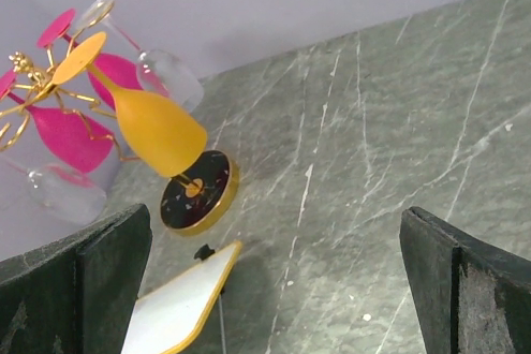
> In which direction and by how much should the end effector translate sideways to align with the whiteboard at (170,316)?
left 12.9 cm
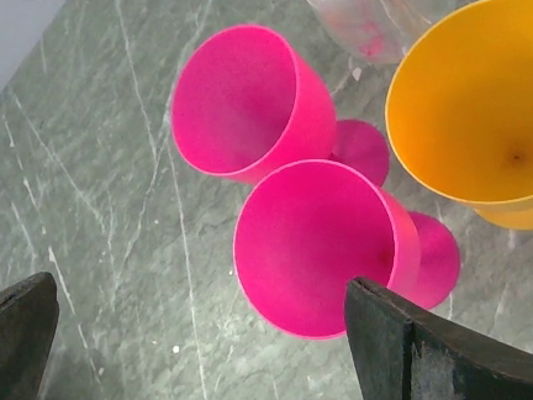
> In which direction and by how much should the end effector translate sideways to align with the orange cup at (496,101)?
right 14.3 cm
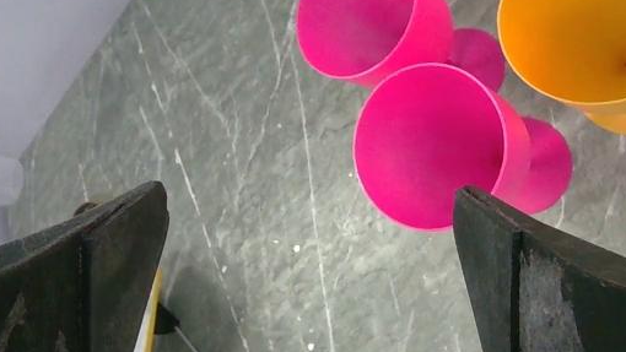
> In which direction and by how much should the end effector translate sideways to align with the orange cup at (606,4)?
right 14.7 cm
